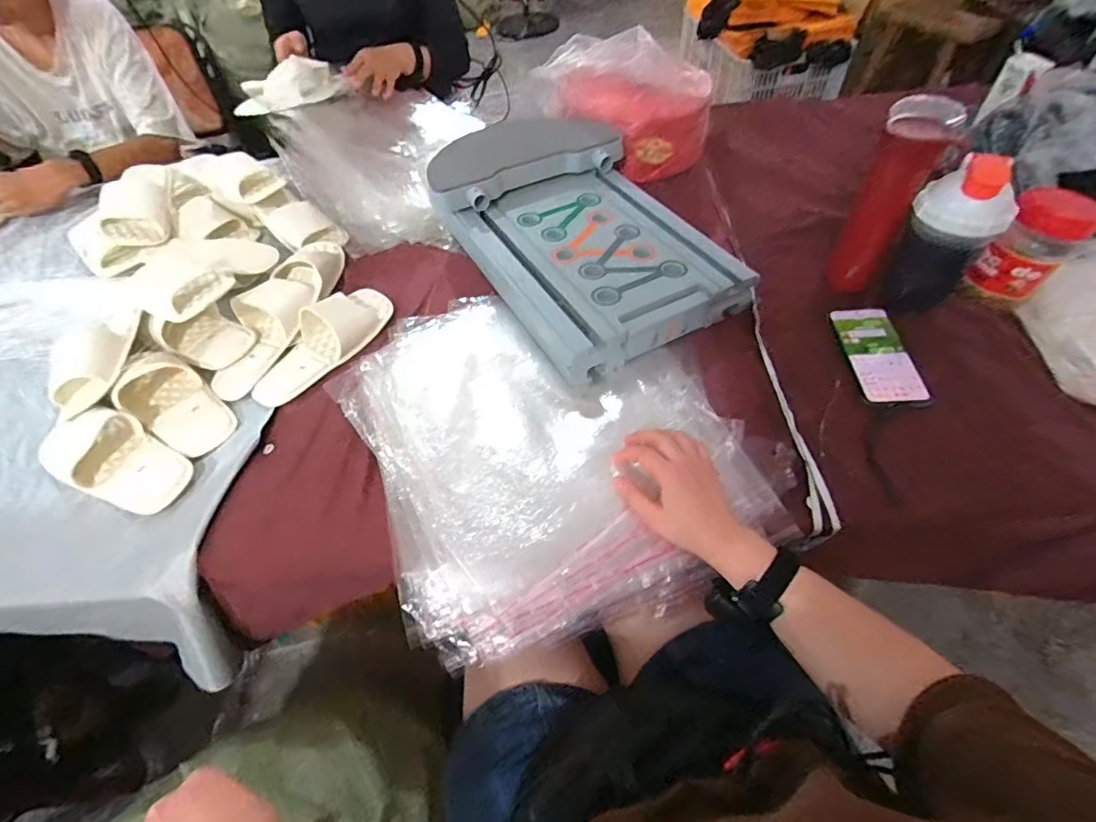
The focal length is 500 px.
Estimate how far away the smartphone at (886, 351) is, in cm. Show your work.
Edge pixels: (830, 313), (931, 399)
Actual size across the view ~ 16.5 cm
Apparent size = sqrt((931 - 830)**2 + (399 - 313)**2) = 133 px
Depth = focal length * actual size / apparent size = 500 * 16.5 / 133 = 62.0 cm
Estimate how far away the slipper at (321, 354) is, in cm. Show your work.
Edge pixels: (251, 397), (388, 298)
Actual size across the view ~ 23.8 cm
Apparent size = sqrt((388 - 251)**2 + (397 - 298)**2) = 169 px
Depth = focal length * actual size / apparent size = 500 * 23.8 / 169 = 70.4 cm
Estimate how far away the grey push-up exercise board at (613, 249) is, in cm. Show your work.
Edge pixels: (494, 123), (670, 342)
Actual size across the view ~ 40.1 cm
Apparent size = sqrt((670 - 494)**2 + (342 - 123)**2) = 281 px
Depth = focal length * actual size / apparent size = 500 * 40.1 / 281 = 71.4 cm
